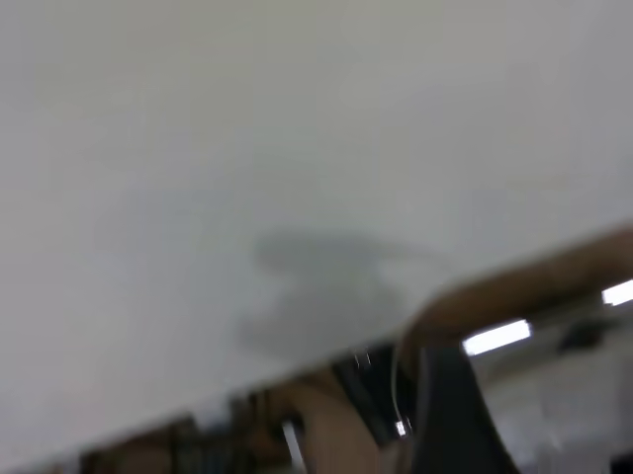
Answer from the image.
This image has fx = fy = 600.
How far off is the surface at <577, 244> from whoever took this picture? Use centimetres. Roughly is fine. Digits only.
49

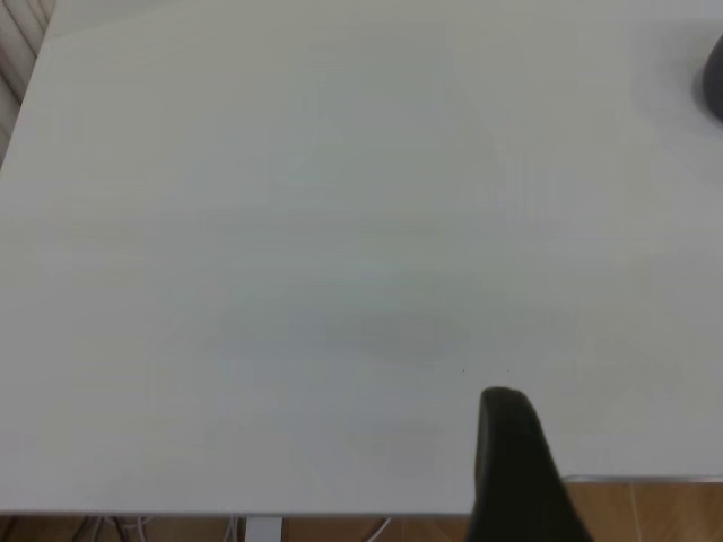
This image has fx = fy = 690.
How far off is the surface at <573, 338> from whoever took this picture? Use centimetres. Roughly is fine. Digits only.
50

